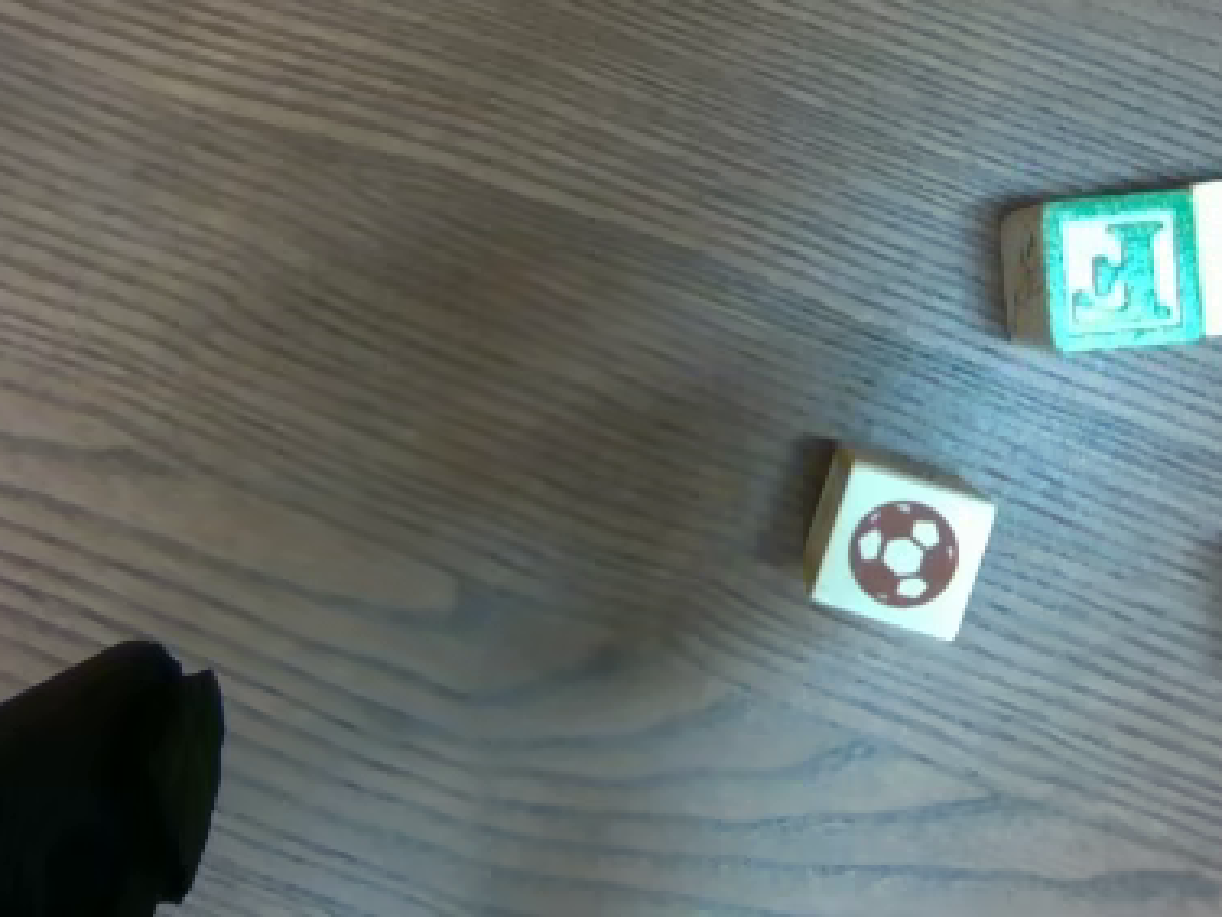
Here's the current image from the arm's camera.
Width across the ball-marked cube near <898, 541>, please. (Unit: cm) Around 3.3 centimeters
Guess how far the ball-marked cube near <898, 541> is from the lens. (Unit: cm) Around 21.1 centimeters
